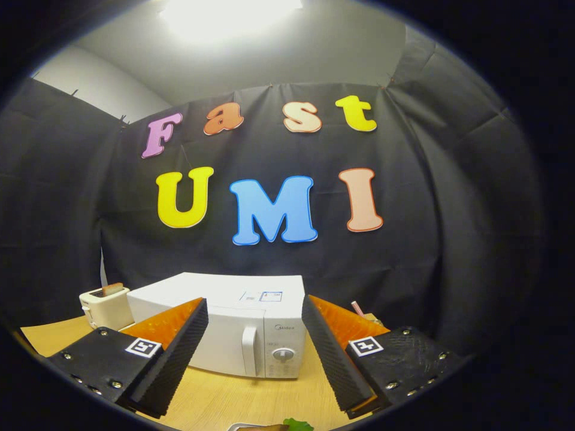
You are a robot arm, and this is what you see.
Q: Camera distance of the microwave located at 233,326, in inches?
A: 11.8
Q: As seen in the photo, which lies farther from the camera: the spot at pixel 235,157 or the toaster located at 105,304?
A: spot at pixel 235,157
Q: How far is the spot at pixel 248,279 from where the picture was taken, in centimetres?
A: 52.5
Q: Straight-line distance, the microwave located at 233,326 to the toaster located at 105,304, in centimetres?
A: 48.7
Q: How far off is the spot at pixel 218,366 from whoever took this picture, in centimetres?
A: 30.5
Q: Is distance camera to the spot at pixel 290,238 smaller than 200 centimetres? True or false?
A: True
